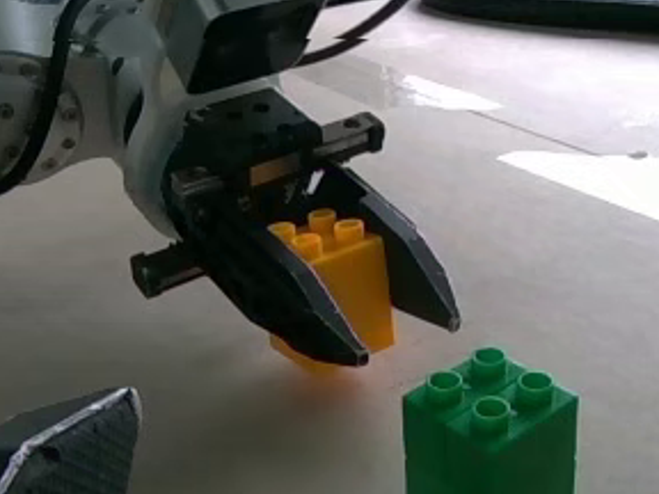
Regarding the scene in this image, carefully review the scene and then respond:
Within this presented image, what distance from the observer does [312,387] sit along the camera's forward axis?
28.9cm

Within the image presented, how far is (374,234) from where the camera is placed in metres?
0.299

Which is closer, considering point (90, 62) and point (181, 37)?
point (181, 37)

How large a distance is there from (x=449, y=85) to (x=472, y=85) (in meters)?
0.015

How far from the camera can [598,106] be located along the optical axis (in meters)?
0.518

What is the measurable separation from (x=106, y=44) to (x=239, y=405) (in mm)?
145

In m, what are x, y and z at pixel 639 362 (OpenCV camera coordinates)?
(0.099, 0.037, 0.282)

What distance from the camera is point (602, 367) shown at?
0.282 m

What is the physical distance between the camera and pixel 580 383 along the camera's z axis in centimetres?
27.6

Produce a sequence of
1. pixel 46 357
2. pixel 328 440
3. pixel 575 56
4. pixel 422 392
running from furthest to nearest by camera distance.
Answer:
pixel 575 56 > pixel 46 357 > pixel 328 440 > pixel 422 392

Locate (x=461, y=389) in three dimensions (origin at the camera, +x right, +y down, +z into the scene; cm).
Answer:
(3.2, 3.5, 21.7)

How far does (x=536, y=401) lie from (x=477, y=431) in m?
0.017

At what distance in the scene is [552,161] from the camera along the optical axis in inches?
17.51

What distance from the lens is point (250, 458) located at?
26.0 cm

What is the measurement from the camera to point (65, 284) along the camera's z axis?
370 mm

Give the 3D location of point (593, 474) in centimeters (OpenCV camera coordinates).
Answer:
(7.2, 6.2, 23.9)

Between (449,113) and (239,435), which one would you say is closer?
(239,435)

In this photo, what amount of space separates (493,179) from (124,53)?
184 mm

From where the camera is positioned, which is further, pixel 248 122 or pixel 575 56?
pixel 575 56

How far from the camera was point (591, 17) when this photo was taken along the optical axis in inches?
27.43

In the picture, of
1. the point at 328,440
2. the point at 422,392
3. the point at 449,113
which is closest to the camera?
the point at 422,392

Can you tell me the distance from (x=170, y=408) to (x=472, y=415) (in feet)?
0.376

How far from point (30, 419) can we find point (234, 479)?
173 mm
